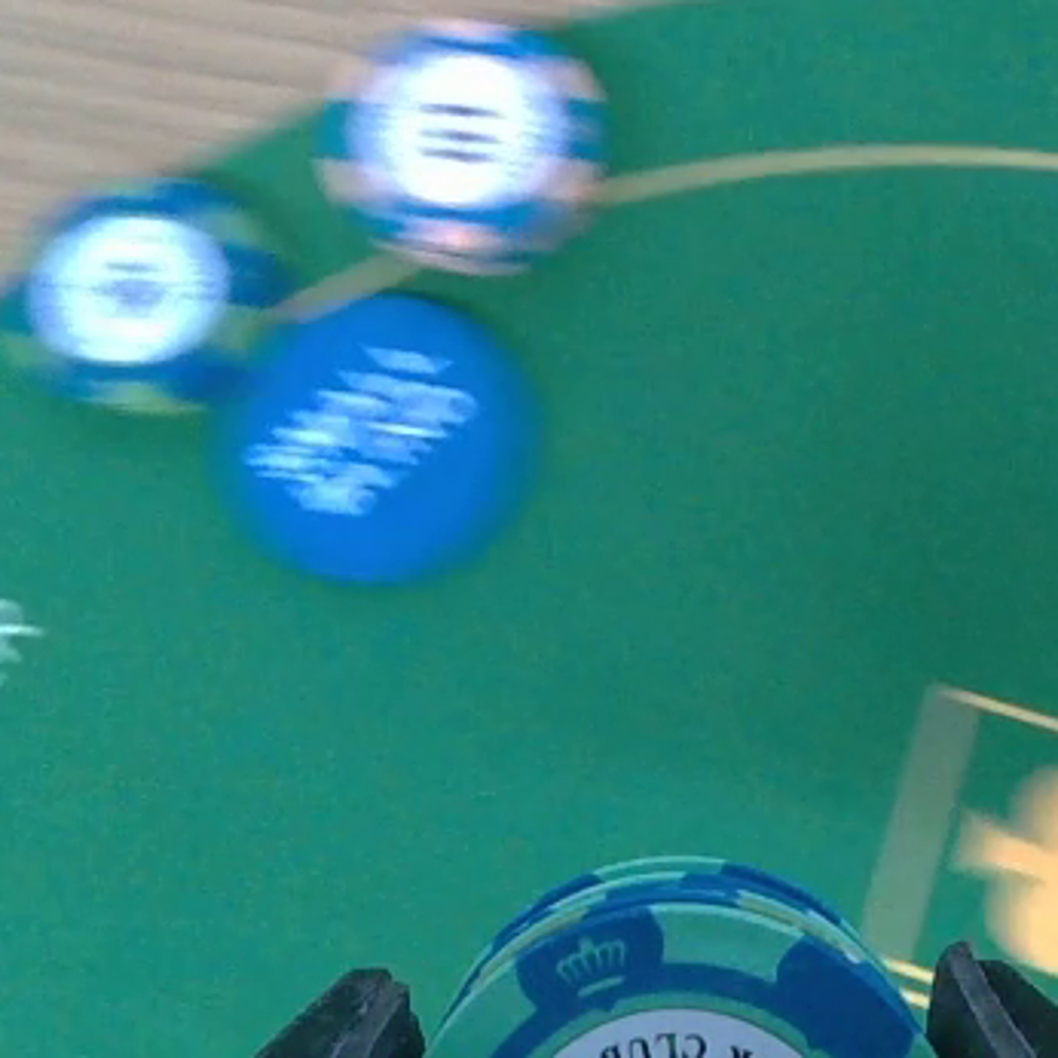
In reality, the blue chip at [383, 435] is 50 mm wide.
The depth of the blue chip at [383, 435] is 193 mm.
